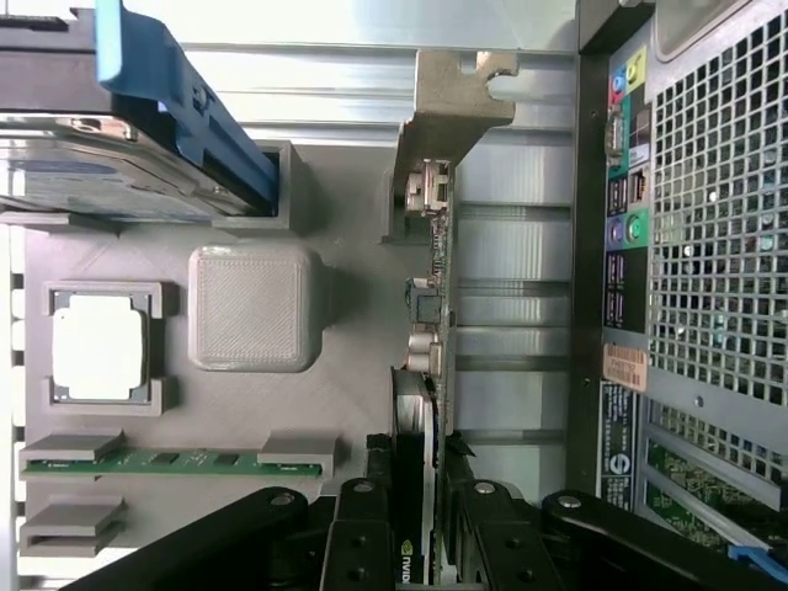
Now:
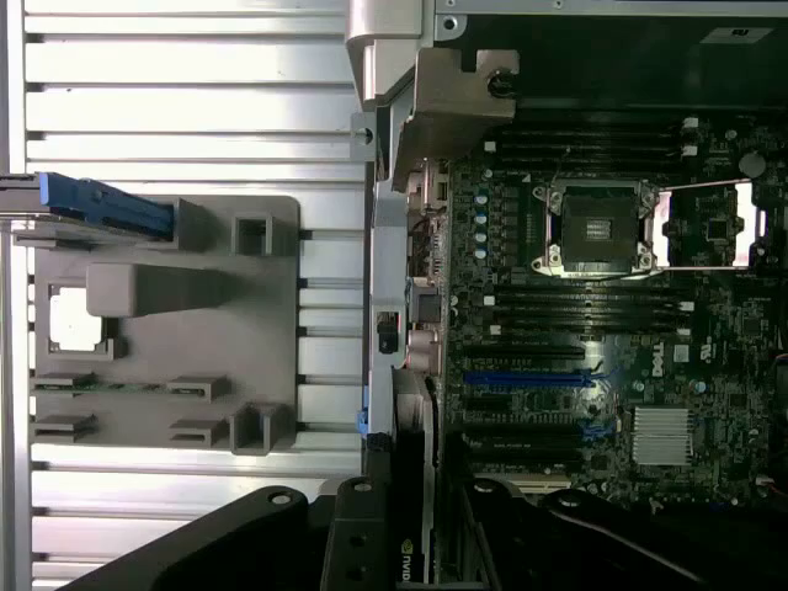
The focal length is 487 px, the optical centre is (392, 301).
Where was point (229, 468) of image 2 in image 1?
hidden
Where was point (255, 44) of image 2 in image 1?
out of view
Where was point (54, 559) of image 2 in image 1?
out of view
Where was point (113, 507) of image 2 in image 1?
out of view
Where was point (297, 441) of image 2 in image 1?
hidden
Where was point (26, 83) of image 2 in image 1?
out of view
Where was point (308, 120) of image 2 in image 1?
[303, 28]
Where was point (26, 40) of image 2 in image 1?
out of view
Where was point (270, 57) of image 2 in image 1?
out of view
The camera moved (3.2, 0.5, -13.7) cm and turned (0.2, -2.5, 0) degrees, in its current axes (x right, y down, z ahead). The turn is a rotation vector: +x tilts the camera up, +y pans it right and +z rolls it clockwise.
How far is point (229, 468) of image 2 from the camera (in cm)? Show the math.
Match in image 1: hidden, so can't triangulate
Estimated depth: about 39.5 cm
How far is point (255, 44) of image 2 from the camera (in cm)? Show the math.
Match in image 1: out of view, so can't triangulate
Estimated depth: about 38.6 cm
